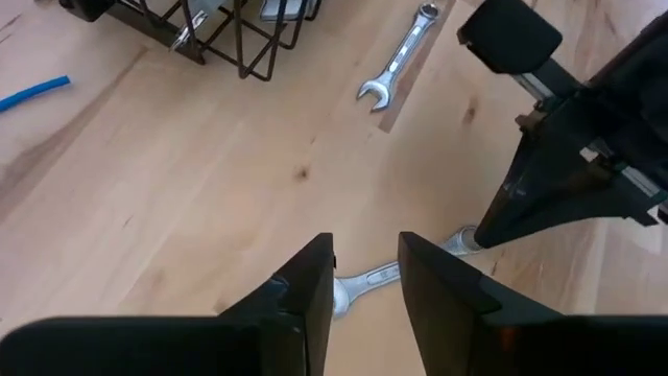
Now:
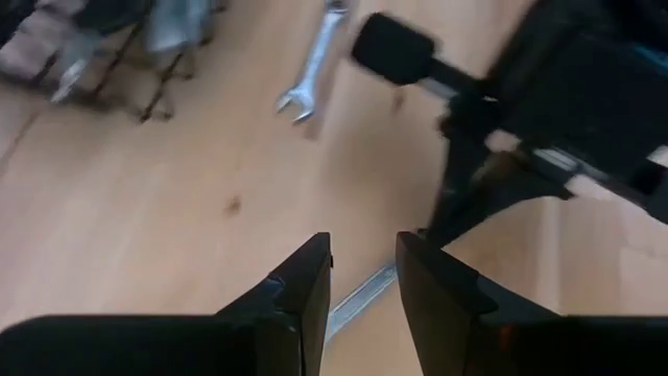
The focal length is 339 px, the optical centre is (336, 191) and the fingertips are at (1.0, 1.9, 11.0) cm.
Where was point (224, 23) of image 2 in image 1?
[324, 6]
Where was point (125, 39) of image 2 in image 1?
[239, 2]
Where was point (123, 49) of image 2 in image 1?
[235, 11]
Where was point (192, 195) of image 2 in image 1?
[268, 156]
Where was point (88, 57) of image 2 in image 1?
[209, 10]
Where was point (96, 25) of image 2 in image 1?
out of view
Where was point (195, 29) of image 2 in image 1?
[308, 4]
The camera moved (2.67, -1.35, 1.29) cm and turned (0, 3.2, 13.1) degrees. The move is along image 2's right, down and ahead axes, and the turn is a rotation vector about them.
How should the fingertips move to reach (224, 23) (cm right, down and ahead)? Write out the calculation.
Same point in image 1: (324, 6)
Lens distortion: small
With the camera's turn undone = (324, 6) rotated by (0, -3.2, -13.1) degrees = (263, 14)
Parallax in x = 263 - 224 = 39 px
Pixels from centre = 263 - 336 = -73 px
Depth = (focal length * move right - pixels from centre * move ahead) / parallax = (339 * 2.67 - (-73) * 1.29) / 39 = (905.13 - (-94.17)) / 39 = 999.3 / 39 = 25.6 cm
Right of the camera = (x - centre x) * depth / focal length = (224 - 336) * 25.6 / 339 = -8.5 cm
Down from the camera = (y - centre y) * depth / focal length = (23 - 191) * 25.6 / 339 = -12.7 cm
Offset = (right, down, depth) - fingertips = (-8.5, -12.7, 25.6) - (1.0, 1.9, 11.0) = (-9.5, -14.6, 14.6) cm
If I closed now, would that point be between the fingertips? no
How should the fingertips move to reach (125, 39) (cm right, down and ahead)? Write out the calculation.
Same point in image 1: (239, 2)
Lens distortion: small
With the camera's turn undone = (239, 2) rotated by (0, -3.2, -13.1) degrees = (177, 28)
Parallax in x = 177 - 125 = 52 px
Pixels from centre = 177 - 336 = -159 px
Depth = (focal length * move right - pixels from centre * move ahead) / parallax = (339 * 2.67 - (-159) * 1.29) / 52 = (905.13 - (-205.11)) / 52 = 1110.24 / 52 = 21.4 cm
Right of the camera ≈ -13.5 cm
Down from the camera ≈ -9.7 cm
Offset = (right, down, depth) - fingertips = (-13.5, -9.7, 21.4) - (1.0, 1.9, 11.0) = (-14.5, -11.6, 10.4) cm
If I closed now, would that point be between the fingertips? no
